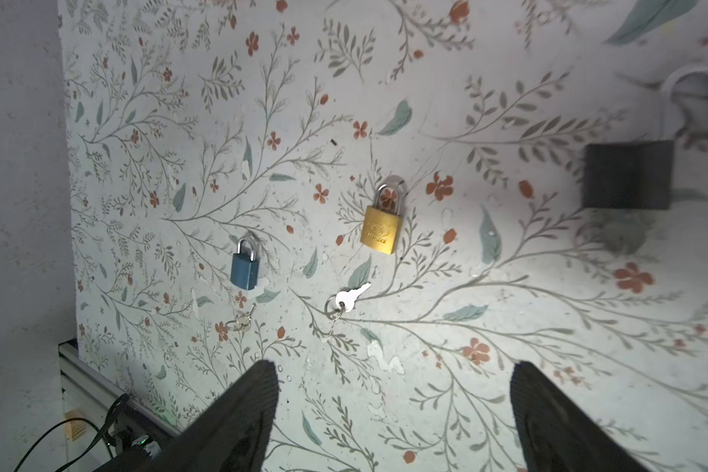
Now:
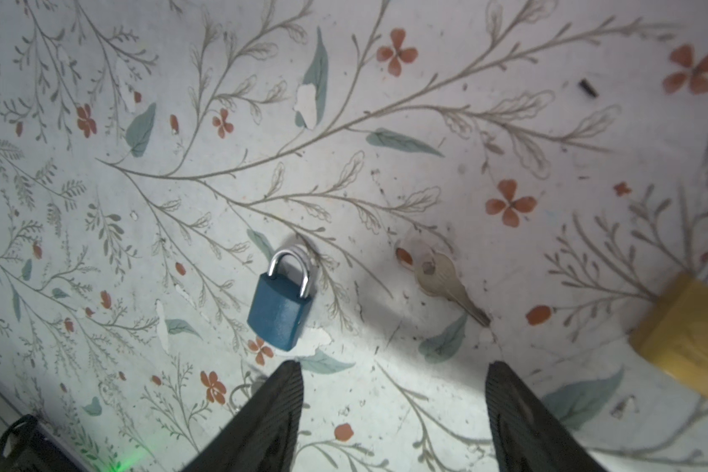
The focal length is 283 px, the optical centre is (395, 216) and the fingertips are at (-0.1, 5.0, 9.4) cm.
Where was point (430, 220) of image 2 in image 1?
[296, 208]
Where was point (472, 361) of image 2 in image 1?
[322, 270]
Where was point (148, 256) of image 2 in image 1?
[186, 264]
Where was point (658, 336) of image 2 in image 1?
[363, 232]
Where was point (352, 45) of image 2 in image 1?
[258, 141]
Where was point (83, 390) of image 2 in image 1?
[155, 363]
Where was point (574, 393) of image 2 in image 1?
[358, 272]
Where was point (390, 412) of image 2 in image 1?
[297, 311]
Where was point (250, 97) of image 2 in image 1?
[224, 171]
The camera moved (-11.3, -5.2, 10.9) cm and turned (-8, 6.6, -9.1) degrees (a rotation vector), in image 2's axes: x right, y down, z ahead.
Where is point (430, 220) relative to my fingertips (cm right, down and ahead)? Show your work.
Match in image 1: (296, 208)
Lens distortion: small
Without the rotation = (296, 208) rotated by (8, -6.6, 9.1) degrees = (262, 147)
Parallax in x = 262 - 430 = -168 px
Pixels from centre = 262 - 395 = -133 px
Depth = (focal length * move right - pixels from centre * move ahead) / parallax = (283 * (-11.3) - (-133) * 10.9) / (-168) = (-3197.9 - (-1449.7)) / (-168) = -1748.2 / (-168) = 10.4 cm
Right of the camera = (x - centre x) * depth / focal length = (430 - 395) * 10.4 / 283 = 1.3 cm
Down from the camera = (y - centre y) * depth / focal length = (220 - 216) * 10.4 / 283 = 0.1 cm
From the fingertips = (right, down, depth) - fingertips = (1.3, 0.1, 10.4) - (-0.1, 5.0, 9.4) = (1.4, -4.9, 1.0) cm
Is that point where the fingertips would close? no
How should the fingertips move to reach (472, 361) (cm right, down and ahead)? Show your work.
Match in image 1: (322, 270)
Lens distortion: small
Without the rotation = (322, 270) rotated by (8, -6.6, 9.1) degrees = (283, 216)
Parallax in x = 283 - 472 = -189 px
Pixels from centre = 283 - 395 = -112 px
Depth = (focal length * move right - pixels from centre * move ahead) / parallax = (283 * (-11.3) - (-112) * 10.9) / (-189) = (-3197.9 - (-1220.8)) / (-189) = -1977.1 / (-189) = 10.5 cm
Right of the camera ~ 2.9 cm
Down from the camera ~ 5.0 cm
From the fingertips = (right, down, depth) - fingertips = (2.9, 5.0, 10.5) - (-0.1, 5.0, 9.4) = (3.0, 0.0, 1.1) cm
Is that point where the fingertips would close? maybe
